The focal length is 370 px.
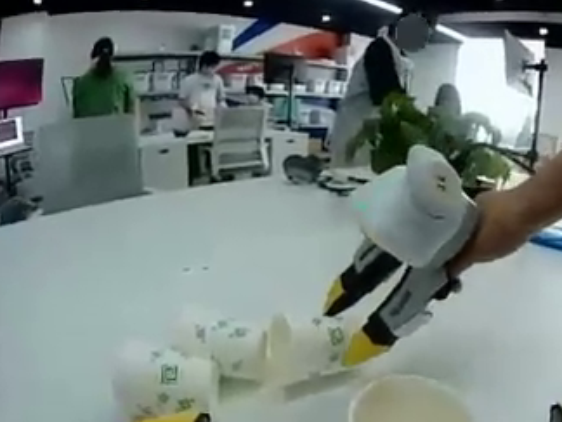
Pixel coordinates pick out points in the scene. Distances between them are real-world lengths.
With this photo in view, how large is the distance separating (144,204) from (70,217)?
0.229 metres

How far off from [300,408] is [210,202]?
0.763 metres

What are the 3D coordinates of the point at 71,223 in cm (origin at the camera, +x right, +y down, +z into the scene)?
(-56.4, 1.8, 86.2)

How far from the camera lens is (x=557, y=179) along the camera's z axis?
22.4 centimetres

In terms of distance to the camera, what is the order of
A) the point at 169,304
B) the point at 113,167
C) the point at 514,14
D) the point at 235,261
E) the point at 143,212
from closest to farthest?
the point at 169,304
the point at 235,261
the point at 143,212
the point at 113,167
the point at 514,14

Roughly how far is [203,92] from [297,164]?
3.273 meters

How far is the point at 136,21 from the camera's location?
4554mm

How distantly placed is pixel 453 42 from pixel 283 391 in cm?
666.1

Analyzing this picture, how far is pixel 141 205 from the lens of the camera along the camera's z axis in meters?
0.995

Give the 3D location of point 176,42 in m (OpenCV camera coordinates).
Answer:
(-1.721, -2.512, 5.029)

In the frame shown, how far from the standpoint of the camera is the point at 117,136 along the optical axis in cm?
145.2

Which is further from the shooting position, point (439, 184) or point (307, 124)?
point (307, 124)

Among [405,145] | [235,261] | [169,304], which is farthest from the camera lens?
[405,145]

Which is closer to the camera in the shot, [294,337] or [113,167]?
[294,337]

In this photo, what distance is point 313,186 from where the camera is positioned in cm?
117.9

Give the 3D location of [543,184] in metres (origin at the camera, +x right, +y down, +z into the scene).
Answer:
(0.200, -0.025, 0.231)

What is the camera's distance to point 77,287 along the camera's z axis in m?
0.534

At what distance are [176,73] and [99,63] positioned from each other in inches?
125.64

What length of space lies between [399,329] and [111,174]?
1450 mm

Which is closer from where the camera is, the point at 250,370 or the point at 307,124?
the point at 250,370

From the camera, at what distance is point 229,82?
18.261 feet

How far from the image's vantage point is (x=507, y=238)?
242 mm

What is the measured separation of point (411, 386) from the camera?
182mm
